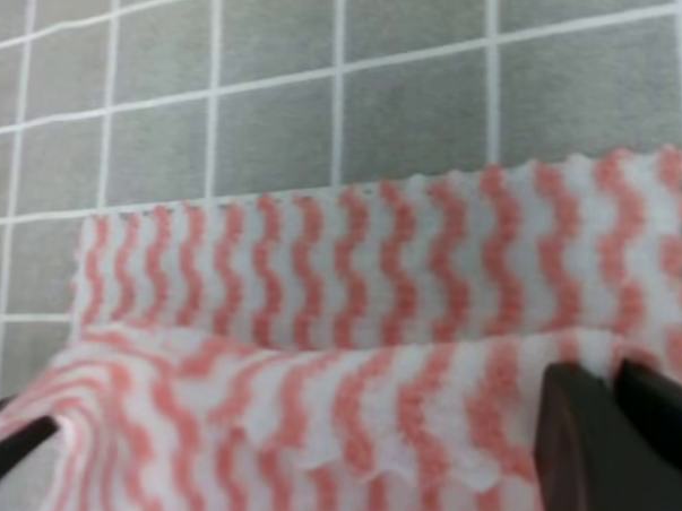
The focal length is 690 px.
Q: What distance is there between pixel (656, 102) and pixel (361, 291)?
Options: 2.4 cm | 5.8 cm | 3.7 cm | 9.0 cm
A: 9.0 cm
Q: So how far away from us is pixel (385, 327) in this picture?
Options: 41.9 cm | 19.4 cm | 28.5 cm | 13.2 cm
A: 19.4 cm
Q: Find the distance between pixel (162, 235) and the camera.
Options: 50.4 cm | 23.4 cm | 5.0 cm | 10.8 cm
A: 23.4 cm
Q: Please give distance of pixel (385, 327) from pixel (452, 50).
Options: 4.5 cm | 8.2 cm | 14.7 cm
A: 8.2 cm
